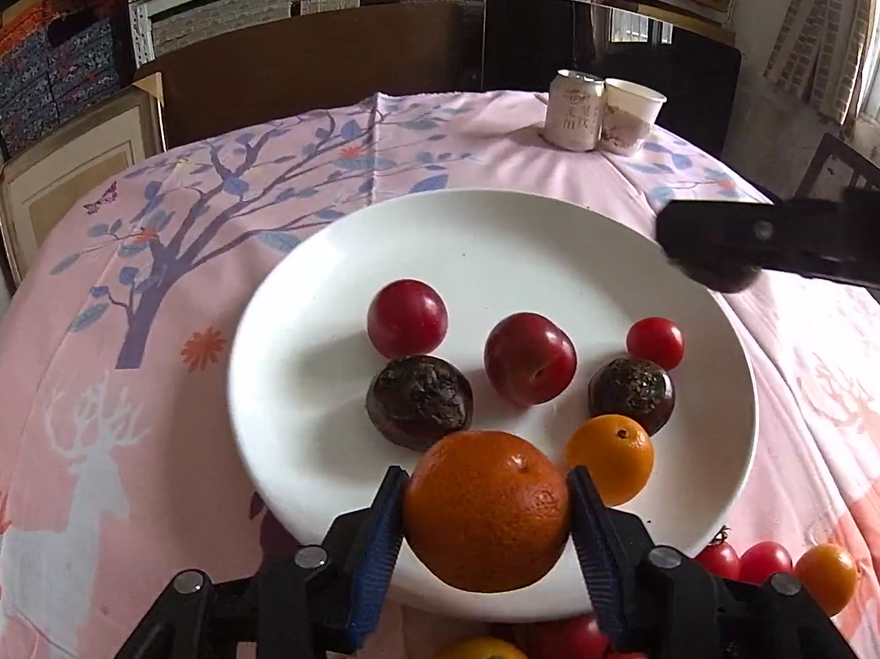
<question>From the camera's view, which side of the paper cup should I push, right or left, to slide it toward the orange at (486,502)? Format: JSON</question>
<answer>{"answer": "right"}</answer>
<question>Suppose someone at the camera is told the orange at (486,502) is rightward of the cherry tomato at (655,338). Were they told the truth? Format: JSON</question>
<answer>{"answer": "no"}</answer>
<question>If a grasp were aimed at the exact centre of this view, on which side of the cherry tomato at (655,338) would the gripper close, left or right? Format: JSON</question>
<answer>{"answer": "left"}</answer>
